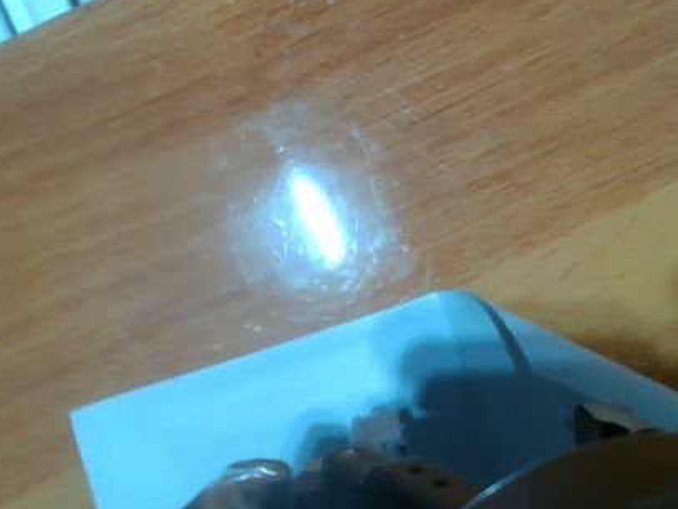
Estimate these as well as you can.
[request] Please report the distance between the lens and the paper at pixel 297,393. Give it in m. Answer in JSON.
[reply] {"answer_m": 0.288}
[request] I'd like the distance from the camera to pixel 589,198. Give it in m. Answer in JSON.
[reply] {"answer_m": 0.290}
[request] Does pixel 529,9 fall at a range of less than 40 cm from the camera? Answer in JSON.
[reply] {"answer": true}
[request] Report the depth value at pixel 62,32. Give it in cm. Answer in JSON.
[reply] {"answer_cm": 29.8}
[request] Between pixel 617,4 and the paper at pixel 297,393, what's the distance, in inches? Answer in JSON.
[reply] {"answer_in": 7.7}
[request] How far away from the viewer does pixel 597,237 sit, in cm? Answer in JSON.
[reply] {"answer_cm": 28.9}
